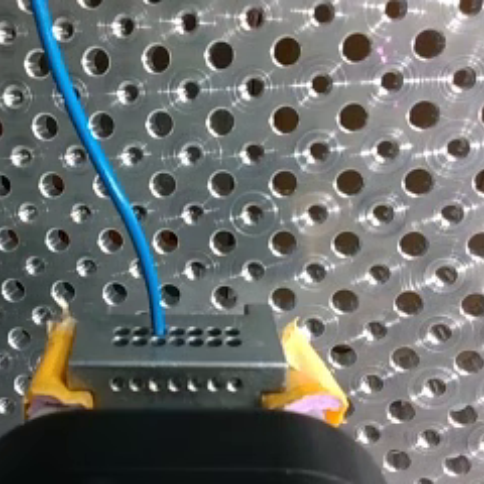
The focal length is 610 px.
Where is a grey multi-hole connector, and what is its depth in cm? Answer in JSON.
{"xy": [208, 368], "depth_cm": 12.1}
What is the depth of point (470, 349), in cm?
20.0
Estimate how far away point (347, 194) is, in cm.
19.4
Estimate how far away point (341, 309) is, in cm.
20.7
